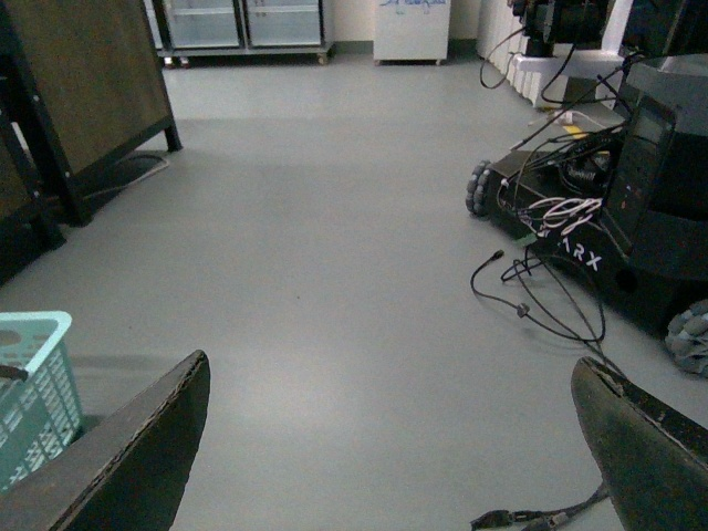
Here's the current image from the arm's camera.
| the point at <601, 464> depth (from camera) | 89 mm |
| closer to viewer the point at <607, 379> vs the point at <65, 354> | The point at <607, 379> |
| the point at <49, 362> distance from lens | 596 mm |
| the point at <512, 190> rearward offset from the point at <461, 475> | 462 mm |
| point-to-point distance the point at <49, 362>–the point at <65, 354> | 40 mm |
| the point at <560, 342> camera range | 826 mm |
